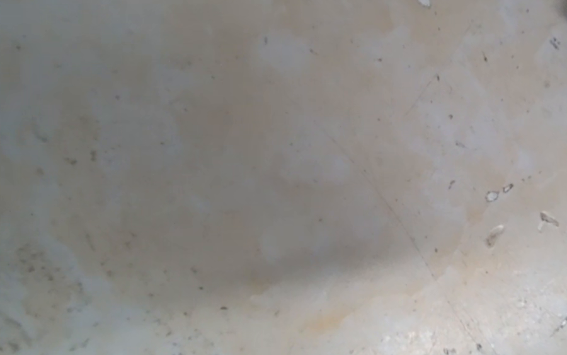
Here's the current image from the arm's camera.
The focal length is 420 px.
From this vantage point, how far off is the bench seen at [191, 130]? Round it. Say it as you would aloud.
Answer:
fifteen centimetres
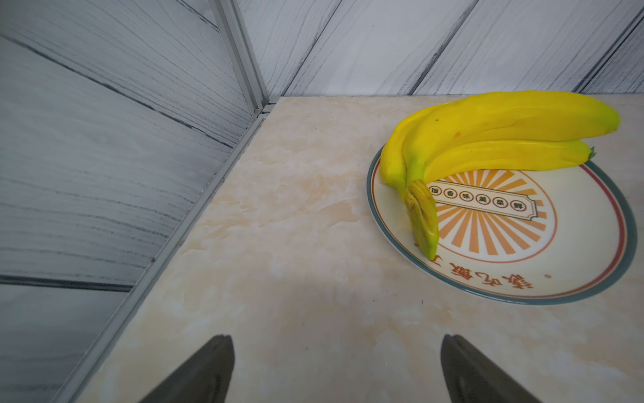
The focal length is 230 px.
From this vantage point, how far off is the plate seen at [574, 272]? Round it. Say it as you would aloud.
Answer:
fifteen centimetres
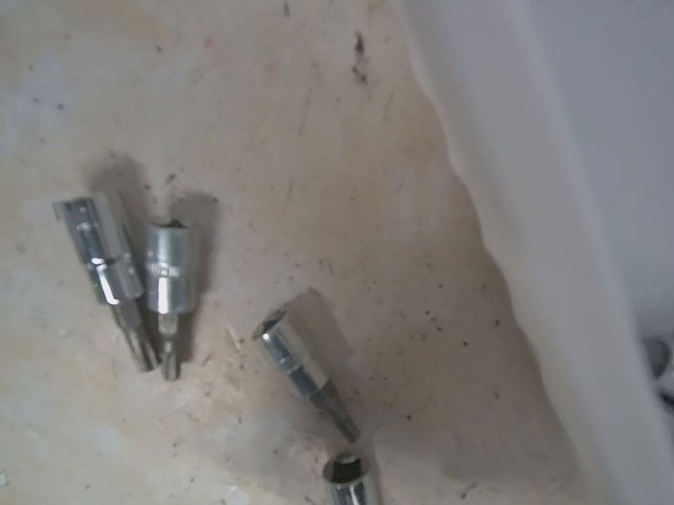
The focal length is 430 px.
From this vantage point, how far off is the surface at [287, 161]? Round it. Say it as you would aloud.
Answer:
nine centimetres
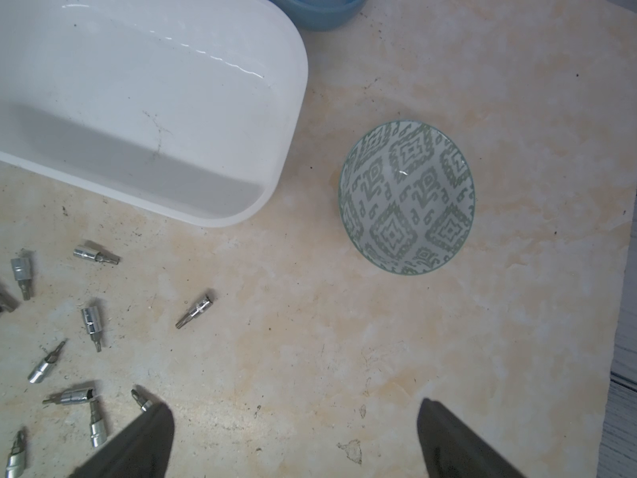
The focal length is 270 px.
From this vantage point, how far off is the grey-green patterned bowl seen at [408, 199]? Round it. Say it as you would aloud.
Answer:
twenty-seven centimetres
